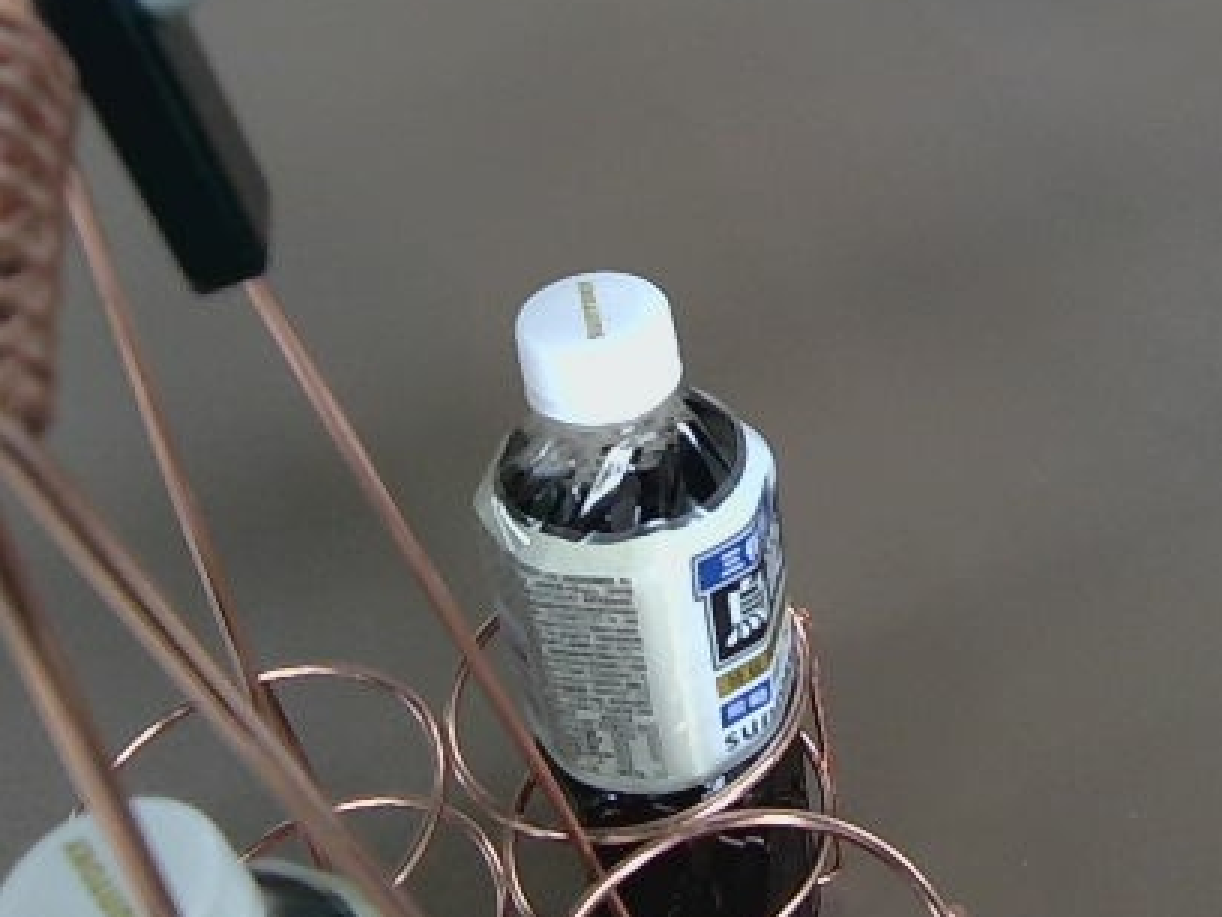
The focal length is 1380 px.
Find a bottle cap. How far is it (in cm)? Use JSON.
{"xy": [594, 334], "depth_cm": 25.4}
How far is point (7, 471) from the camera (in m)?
0.116
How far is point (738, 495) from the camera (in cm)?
27.2
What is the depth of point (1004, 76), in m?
0.759
